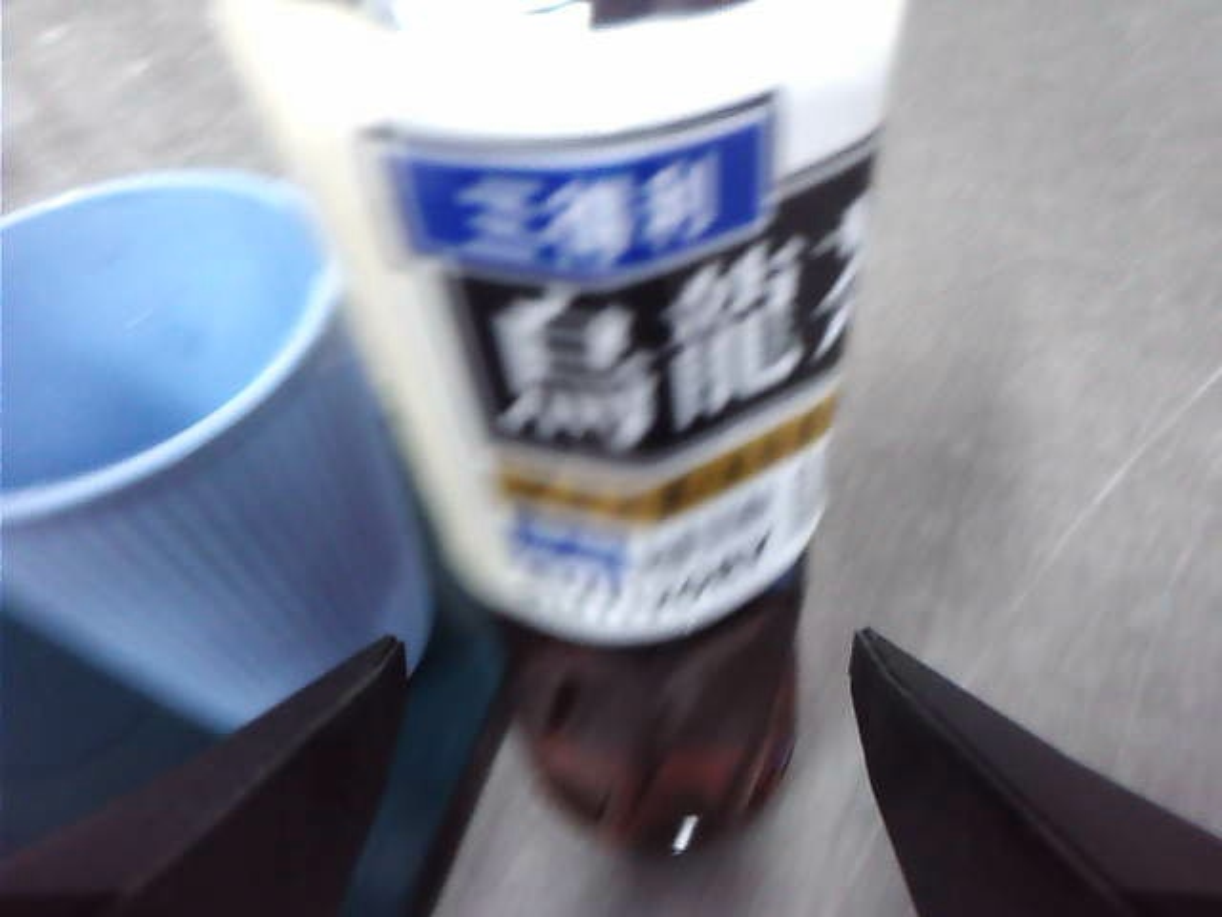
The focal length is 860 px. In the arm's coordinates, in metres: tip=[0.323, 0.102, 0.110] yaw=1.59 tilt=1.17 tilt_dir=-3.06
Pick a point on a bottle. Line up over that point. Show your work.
Bottle: at (650, 344)
Going straight down, the gripper lands at: (638, 684)
Gap right in the picture ~ 0.009 m
Gap up in the picture ~ -0.007 m (as if seen from straight overhead; perspective puts the point's pixel above the landing spot)
Picture right, in the arm's axes = (cos(yaw), sin(yaw)) = (cos(1.59), sin(1.59)) = (-0.019, 1.000)
Picture up, in the arm's axes = (-sin(yaw), cos(yaw)) = (-1.000, -0.019)
Move = gap right * picture right + gap up * picture up = 0.009 * (-0.019, 1.000) + (-0.007) * (-1.000, -0.019) = (0.007, 0.009) m
Goal = tip + move = (0.323, 0.102) + (0.007, 0.009) = (0.330, 0.111) m
Length of the move = sqrt(0.007**2 + 0.009**2) = 0.011 m
Lined up already (within 0.02 m)? 0.011 < 0.02, so yes
